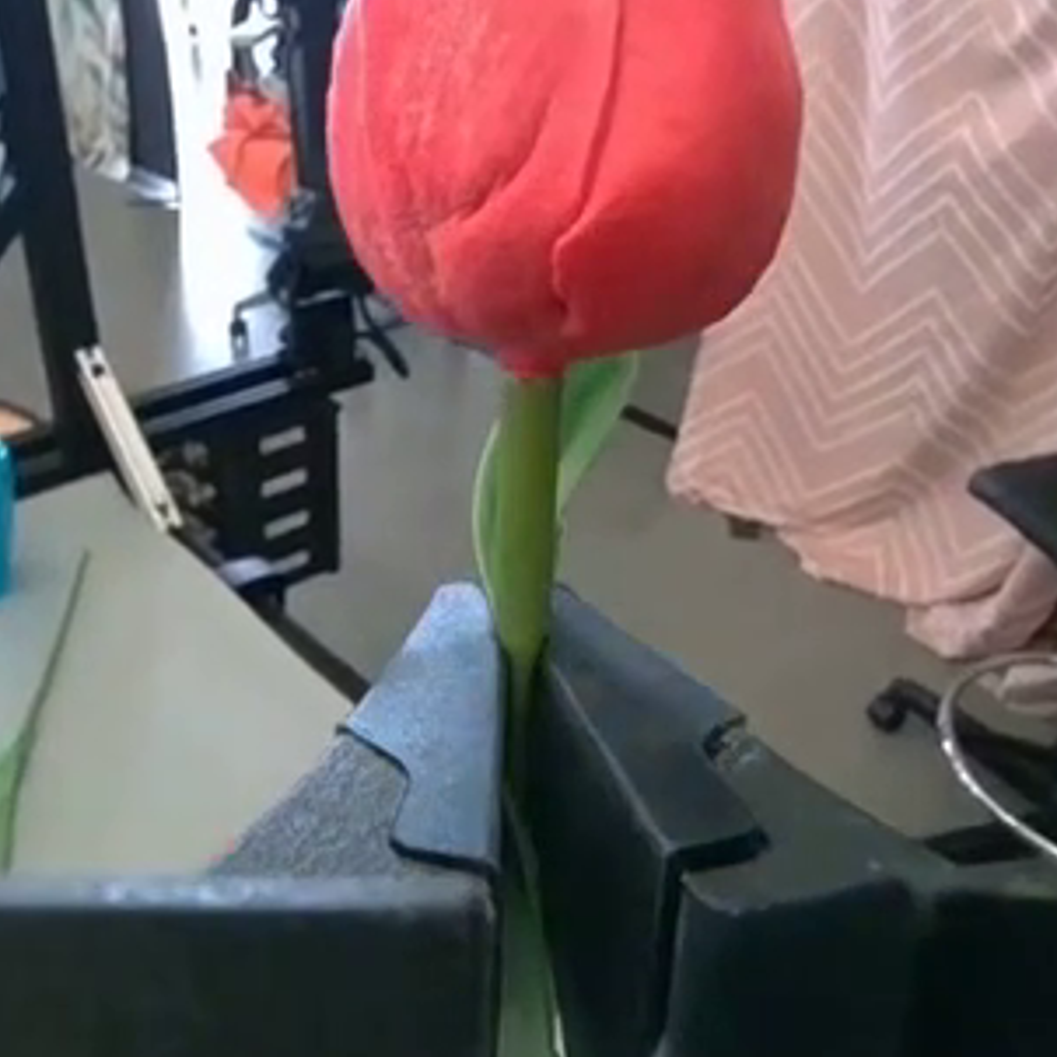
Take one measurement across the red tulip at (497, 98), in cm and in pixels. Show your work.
Real size ~ 3.7 cm
Edge pixels: (330, 98), (799, 98)
Size in the image = 799 - 330 = 469 px
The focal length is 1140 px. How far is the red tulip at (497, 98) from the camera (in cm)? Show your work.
Distance from the camera = focal length * real size / size in the image = 1140 * 3.7 / 469 = 9.0 cm
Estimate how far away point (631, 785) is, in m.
0.069
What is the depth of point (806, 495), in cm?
224.1
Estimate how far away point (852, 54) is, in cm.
196.3
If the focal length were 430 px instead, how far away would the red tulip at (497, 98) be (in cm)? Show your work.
Distance from the camera = focal length * real size / size in the image = 430 * 3.7 / 469 = 3.4 cm
